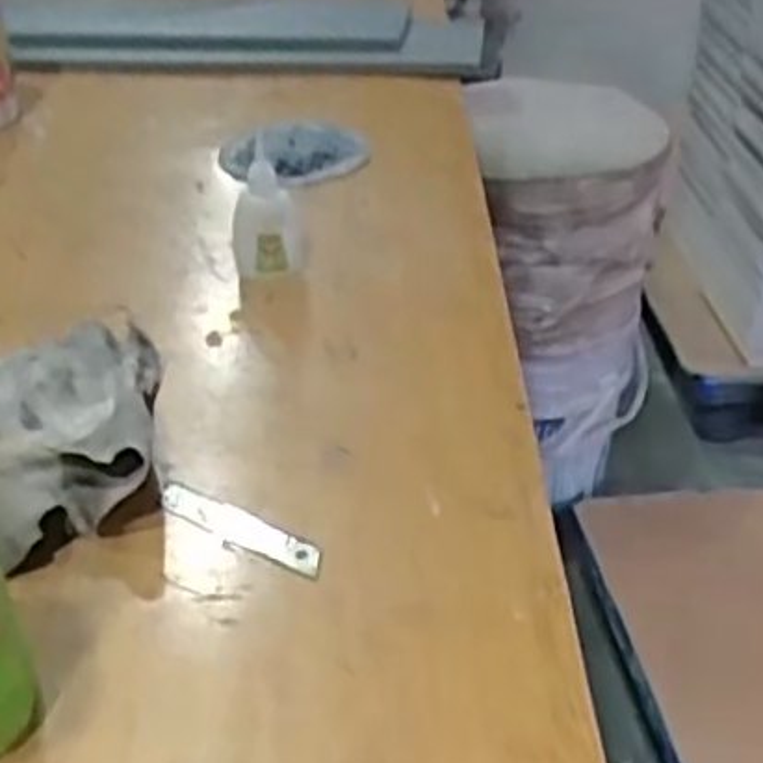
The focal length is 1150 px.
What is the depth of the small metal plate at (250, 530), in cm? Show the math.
Endpoints: (161, 492), (319, 569)
Physical size: about 8.3 cm
Size in the image = sqrt((319 - 161)^2 + (569 - 492)^2) = 176 px
Depth = focal length * physical size / size in the image = 1150 * 8.3 / 176 = 54.2 cm
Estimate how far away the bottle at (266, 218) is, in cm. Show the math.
Endpoints: (259, 140), (258, 279)
Physical size: about 8.7 cm
Size in the image = sqrt((259 - 258)^2 + (279 - 140)^2) = 139 px
Depth = focal length * physical size / size in the image = 1150 * 8.7 / 139 = 72.0 cm
